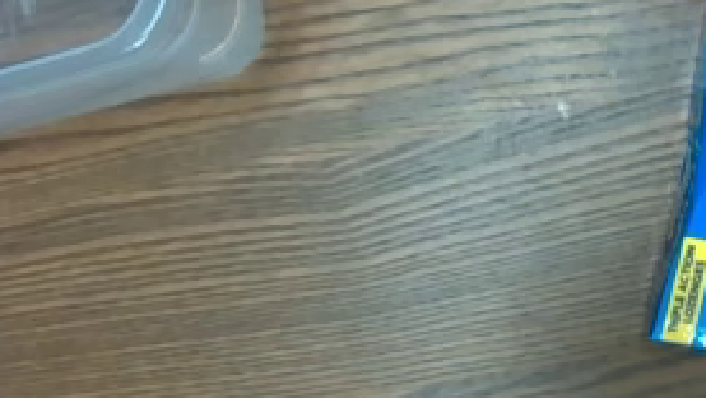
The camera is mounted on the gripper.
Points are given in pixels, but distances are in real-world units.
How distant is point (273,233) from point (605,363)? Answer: 134 millimeters
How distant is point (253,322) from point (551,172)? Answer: 128 millimeters
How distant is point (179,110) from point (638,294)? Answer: 187 millimeters
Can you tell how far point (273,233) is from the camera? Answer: 323 millimeters
